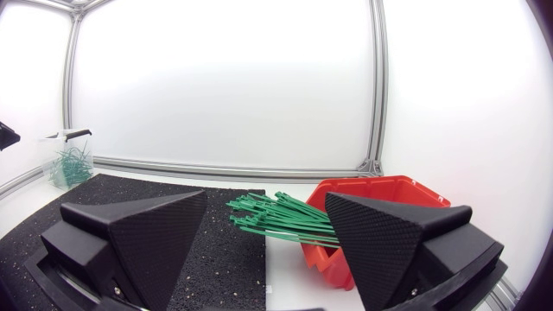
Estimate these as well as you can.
depth from camera for the black mat at (221,250)
(in cm) Number only. 28.2
So how far away from us is the spot at pixel (200,294) in this picture, in cm? Number only. 19.0
Does the spot at pixel (216,181) sit beyond the 100 centimeters mark from the camera? no
What is the depth value of the red box at (381,187), in cm? Number only. 31.9
What's farther from the viewpoint: the spot at pixel (387,198) or the spot at pixel (263,151)? spot at pixel (263,151)
Estimate how far from the lens the spot at pixel (181,113) is. (in cm) Number only. 60.0
What's the depth to the spot at pixel (233,134), in cm? Number only. 61.9
